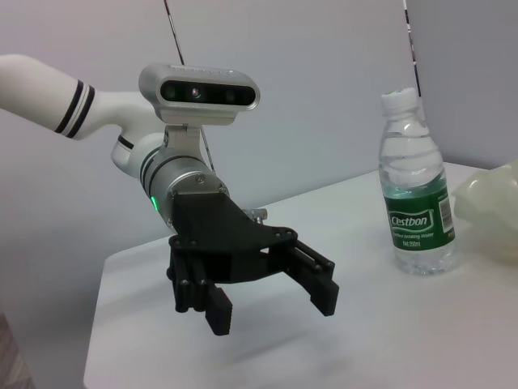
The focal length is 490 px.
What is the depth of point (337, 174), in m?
0.912
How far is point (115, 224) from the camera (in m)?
0.839
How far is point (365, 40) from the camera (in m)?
0.874
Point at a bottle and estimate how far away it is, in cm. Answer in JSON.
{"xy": [414, 182], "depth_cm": 45.1}
